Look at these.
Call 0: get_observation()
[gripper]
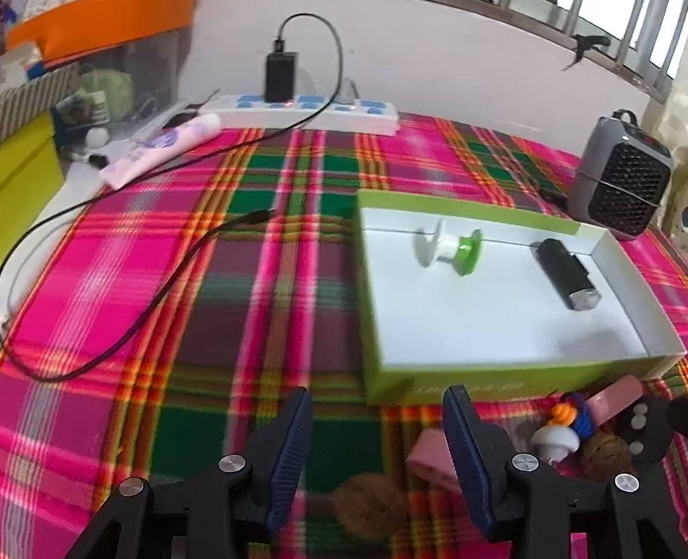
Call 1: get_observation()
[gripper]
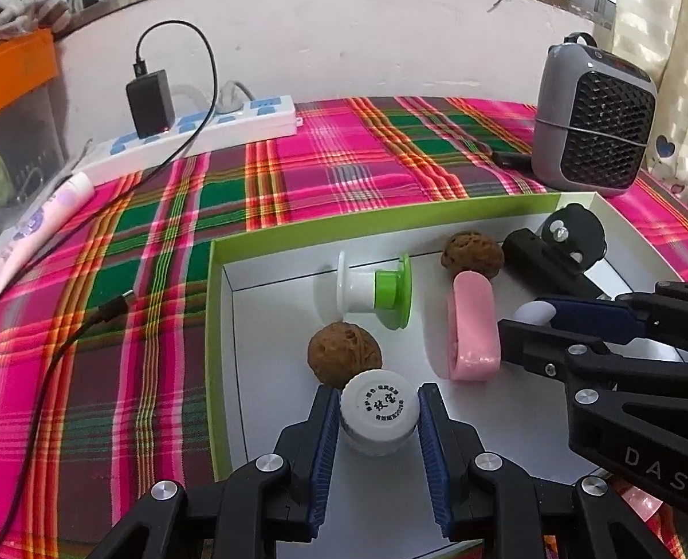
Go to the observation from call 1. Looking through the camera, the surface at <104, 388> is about 13.9 centimetres away.
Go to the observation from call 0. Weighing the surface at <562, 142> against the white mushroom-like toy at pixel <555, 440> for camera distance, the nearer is the white mushroom-like toy at pixel <555, 440>.
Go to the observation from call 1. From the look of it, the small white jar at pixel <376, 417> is 10.4 centimetres from the camera.
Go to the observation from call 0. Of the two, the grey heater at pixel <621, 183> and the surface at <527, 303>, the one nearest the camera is the surface at <527, 303>.
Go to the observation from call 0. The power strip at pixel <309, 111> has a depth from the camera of 39.3 centimetres.
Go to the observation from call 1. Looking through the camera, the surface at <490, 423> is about 12.3 centimetres away.
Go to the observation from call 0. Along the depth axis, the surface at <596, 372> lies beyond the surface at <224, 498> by 9.3 centimetres.
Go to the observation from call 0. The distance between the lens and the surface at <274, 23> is 44.7 centimetres.
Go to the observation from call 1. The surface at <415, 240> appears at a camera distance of 18.5 centimetres.
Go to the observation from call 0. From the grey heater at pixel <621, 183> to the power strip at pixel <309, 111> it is 36.2 centimetres.
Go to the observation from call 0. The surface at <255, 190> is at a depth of 29.3 centimetres.
